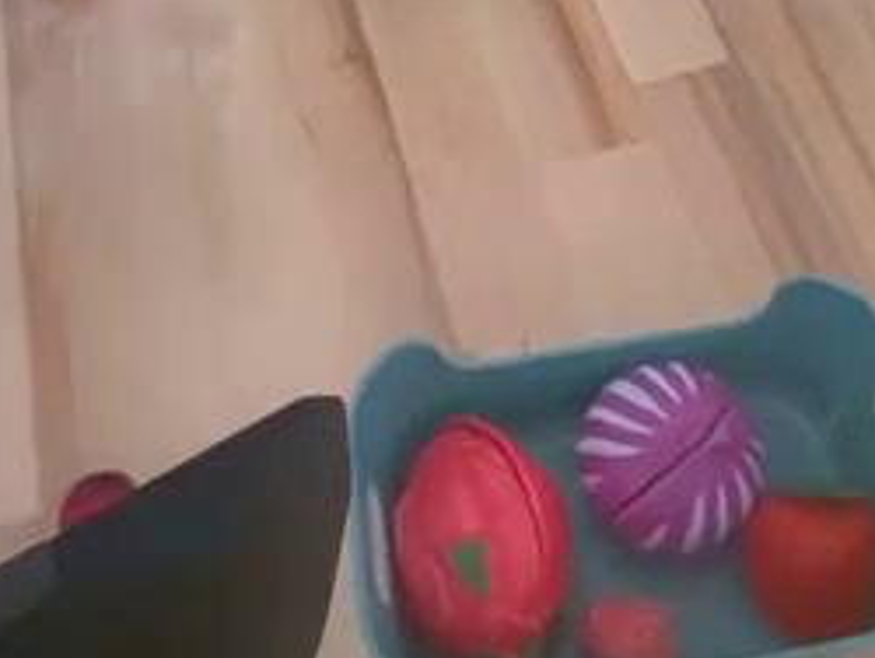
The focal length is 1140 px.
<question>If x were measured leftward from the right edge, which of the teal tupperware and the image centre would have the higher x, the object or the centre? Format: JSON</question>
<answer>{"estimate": "the centre"}</answer>
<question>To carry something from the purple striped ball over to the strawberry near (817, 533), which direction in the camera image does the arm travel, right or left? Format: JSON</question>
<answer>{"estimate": "right"}</answer>
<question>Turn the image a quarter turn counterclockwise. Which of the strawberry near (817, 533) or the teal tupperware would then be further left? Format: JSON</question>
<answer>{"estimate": "the teal tupperware"}</answer>
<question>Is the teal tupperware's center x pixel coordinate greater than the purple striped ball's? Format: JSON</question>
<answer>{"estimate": "yes"}</answer>
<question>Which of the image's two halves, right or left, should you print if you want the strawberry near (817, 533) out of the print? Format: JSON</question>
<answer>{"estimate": "left"}</answer>
